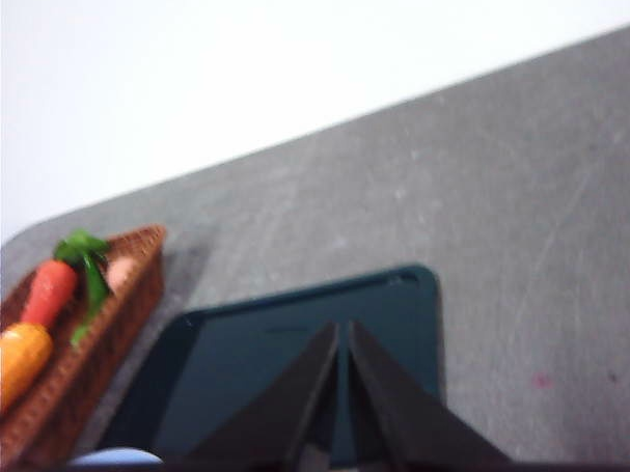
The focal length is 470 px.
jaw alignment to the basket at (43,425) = left by 212 mm and down by 184 mm
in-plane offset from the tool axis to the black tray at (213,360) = left by 107 mm and down by 178 mm
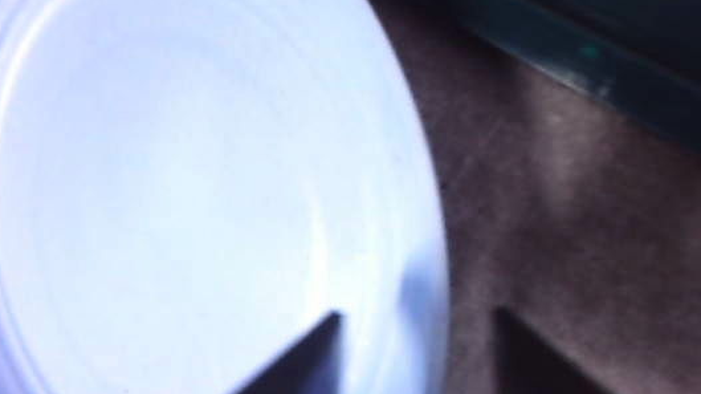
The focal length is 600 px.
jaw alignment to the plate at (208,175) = left by 50 mm and up by 23 mm
